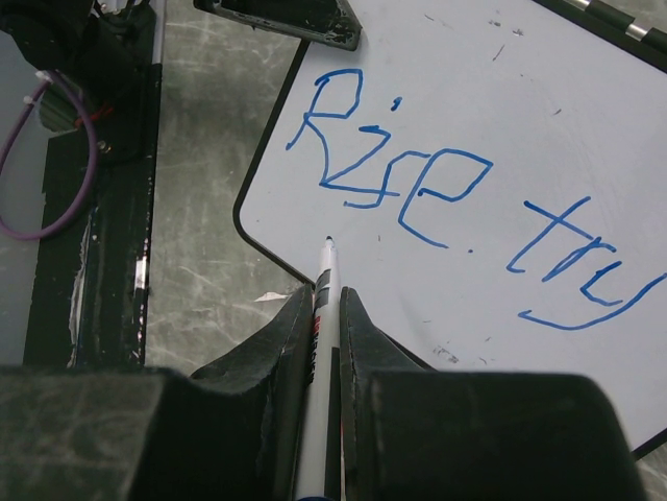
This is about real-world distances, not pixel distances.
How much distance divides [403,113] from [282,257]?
12.4 centimetres

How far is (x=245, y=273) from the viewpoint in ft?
1.144

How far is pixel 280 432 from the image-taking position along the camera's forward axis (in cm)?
7.6

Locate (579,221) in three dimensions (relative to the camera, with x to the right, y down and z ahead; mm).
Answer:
(125, -14, 212)

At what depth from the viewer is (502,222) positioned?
0.227 meters

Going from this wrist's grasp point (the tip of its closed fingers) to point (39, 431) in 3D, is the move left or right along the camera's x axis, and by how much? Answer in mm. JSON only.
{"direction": "left", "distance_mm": 18}

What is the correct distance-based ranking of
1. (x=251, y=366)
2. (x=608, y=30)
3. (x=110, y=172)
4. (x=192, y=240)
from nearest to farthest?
(x=251, y=366) < (x=608, y=30) < (x=192, y=240) < (x=110, y=172)

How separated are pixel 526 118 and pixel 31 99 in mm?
519

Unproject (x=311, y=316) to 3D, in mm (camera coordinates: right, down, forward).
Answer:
(-10, 22, 131)

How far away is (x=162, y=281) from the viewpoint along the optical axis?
363 millimetres

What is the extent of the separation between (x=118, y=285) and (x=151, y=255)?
0.131ft

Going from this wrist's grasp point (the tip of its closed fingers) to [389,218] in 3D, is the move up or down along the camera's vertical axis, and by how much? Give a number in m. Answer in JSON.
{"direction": "up", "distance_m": 0.036}

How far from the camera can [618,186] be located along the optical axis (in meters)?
0.201

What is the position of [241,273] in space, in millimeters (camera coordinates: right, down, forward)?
(-85, 22, 349)

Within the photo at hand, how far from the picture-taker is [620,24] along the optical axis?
0.769ft

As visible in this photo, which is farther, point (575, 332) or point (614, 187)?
point (575, 332)

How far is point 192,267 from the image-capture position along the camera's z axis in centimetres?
36.1

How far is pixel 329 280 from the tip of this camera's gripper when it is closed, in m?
0.008

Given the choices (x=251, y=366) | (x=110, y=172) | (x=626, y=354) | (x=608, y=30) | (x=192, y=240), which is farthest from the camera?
(x=110, y=172)

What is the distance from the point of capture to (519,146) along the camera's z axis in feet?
0.697

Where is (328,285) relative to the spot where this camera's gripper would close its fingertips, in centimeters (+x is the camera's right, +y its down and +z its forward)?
(0.1, -0.5, 0.1)

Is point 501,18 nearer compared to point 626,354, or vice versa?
point 501,18

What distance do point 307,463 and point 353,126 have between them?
19.6 cm

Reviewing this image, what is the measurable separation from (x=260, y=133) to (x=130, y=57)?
6.52 inches

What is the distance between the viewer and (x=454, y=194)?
0.760ft

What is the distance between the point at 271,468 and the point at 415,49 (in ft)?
0.692

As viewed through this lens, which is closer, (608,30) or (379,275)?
(608,30)
